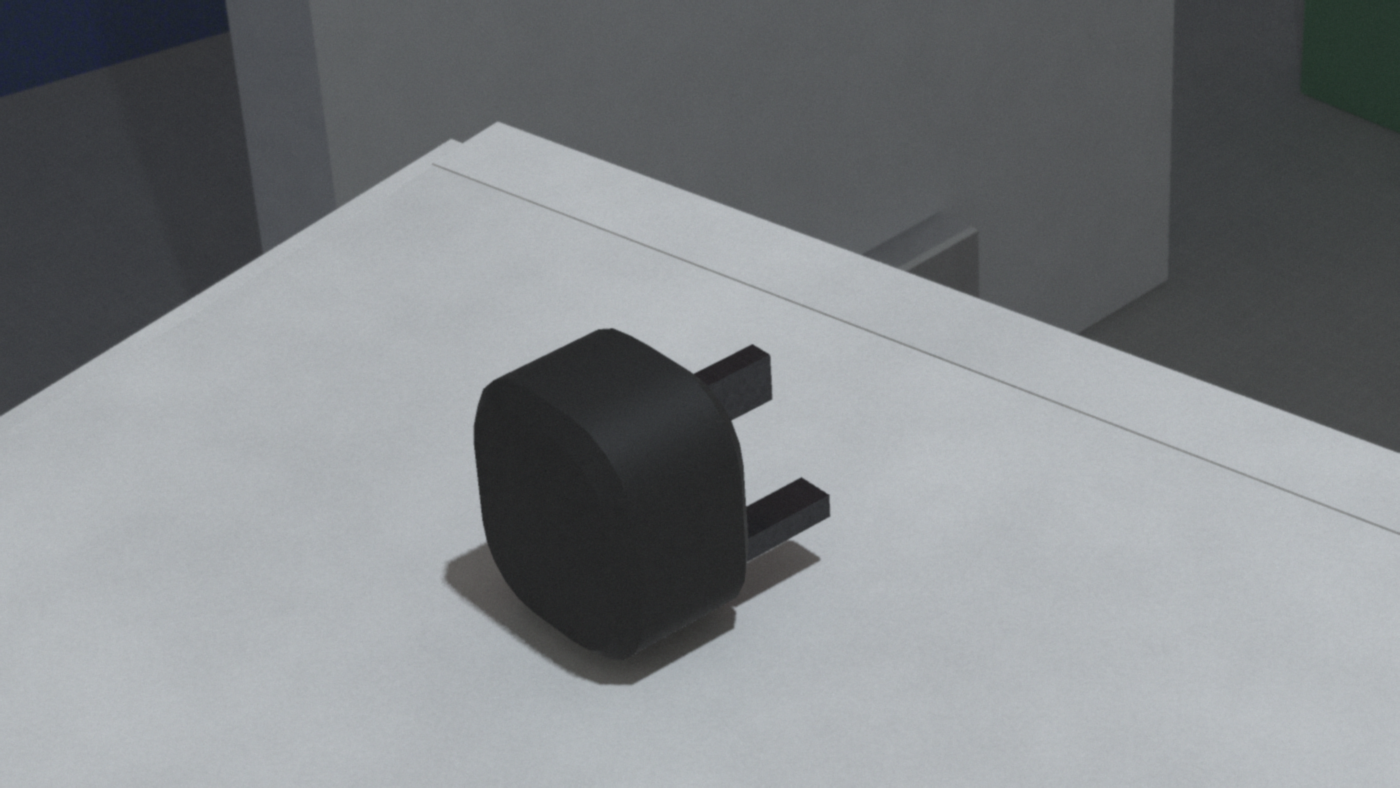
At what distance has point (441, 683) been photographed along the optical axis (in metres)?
0.50

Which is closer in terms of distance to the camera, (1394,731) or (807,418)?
(1394,731)

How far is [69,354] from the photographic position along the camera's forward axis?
3058 millimetres

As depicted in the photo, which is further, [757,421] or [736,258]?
[736,258]

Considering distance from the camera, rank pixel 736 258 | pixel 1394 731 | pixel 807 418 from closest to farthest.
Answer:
pixel 1394 731
pixel 807 418
pixel 736 258

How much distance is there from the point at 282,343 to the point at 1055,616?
147 mm

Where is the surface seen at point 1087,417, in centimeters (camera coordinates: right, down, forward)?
(6.1, 0.4, 54.4)

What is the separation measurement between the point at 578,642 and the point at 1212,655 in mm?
91

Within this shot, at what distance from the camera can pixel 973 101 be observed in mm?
2763

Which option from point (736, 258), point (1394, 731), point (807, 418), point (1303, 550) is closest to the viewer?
point (1394, 731)

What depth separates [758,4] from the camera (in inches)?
100.06

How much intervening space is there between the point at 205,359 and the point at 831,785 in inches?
6.00

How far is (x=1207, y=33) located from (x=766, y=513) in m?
2.99

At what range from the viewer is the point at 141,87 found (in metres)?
3.46

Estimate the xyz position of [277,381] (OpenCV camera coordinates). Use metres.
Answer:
(-0.069, -0.002, 0.565)

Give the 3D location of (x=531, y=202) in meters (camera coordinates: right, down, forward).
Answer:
(-0.030, -0.034, 0.608)

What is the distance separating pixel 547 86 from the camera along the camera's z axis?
7.947 ft

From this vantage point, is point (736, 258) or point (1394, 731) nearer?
point (1394, 731)

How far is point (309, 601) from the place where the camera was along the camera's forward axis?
0.52 meters

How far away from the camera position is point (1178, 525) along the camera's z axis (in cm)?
51.9

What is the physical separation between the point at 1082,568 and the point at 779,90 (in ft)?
6.89

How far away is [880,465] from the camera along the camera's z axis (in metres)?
0.54

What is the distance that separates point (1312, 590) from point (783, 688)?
0.261 feet
